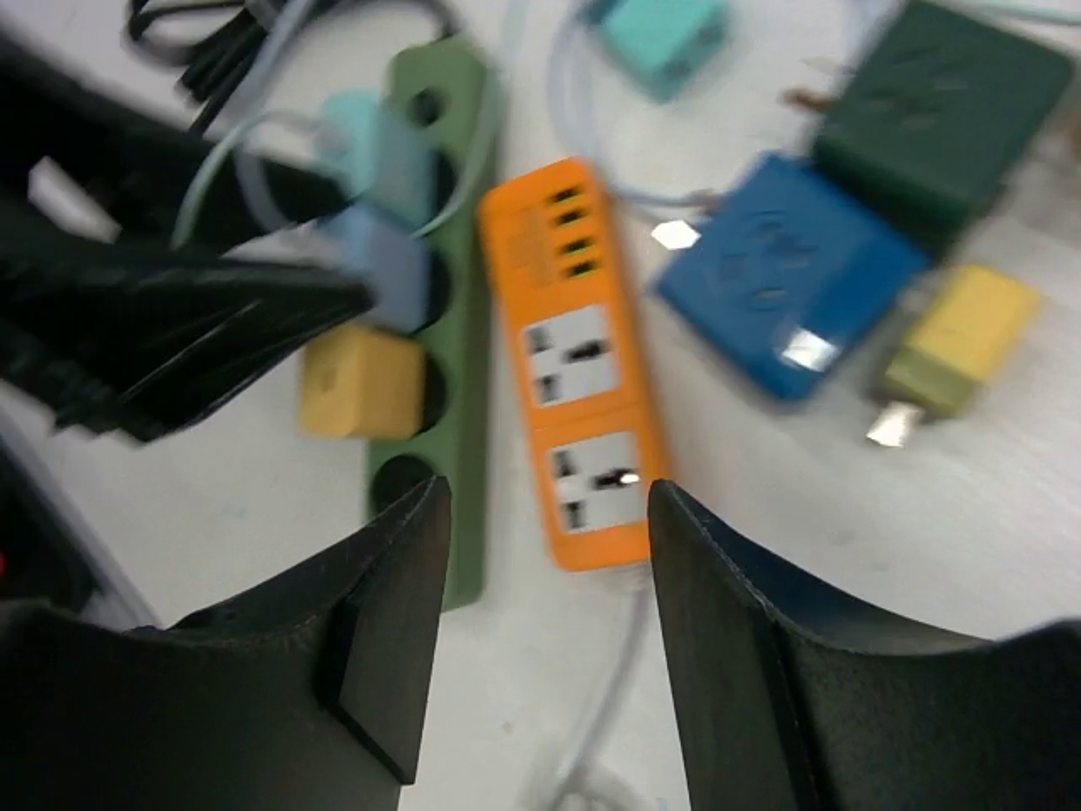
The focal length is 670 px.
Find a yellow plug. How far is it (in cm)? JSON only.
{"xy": [958, 345], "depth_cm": 19.9}
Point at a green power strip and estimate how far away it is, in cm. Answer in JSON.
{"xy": [441, 76], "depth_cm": 28.7}
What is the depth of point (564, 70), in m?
0.298
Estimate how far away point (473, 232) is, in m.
0.281
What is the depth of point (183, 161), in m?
0.211
